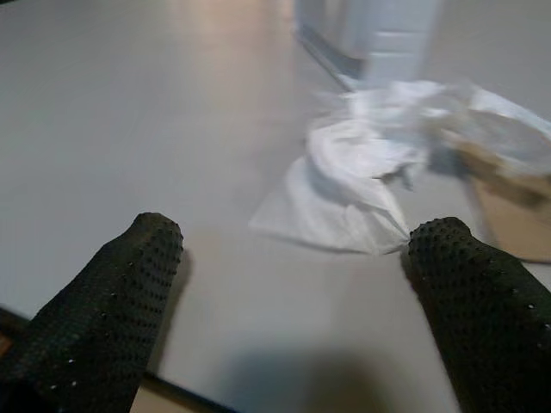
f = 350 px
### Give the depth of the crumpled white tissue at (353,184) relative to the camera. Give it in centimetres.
Approx. 11.2 cm

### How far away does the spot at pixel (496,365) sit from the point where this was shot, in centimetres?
Approx. 6.6 cm

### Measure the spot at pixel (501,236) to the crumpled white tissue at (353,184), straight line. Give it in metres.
Approx. 0.051 m

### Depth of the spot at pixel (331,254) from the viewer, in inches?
Approx. 4.3 in

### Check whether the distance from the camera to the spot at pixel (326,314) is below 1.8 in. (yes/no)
No

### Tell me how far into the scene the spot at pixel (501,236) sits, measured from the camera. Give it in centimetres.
Approx. 11.2 cm

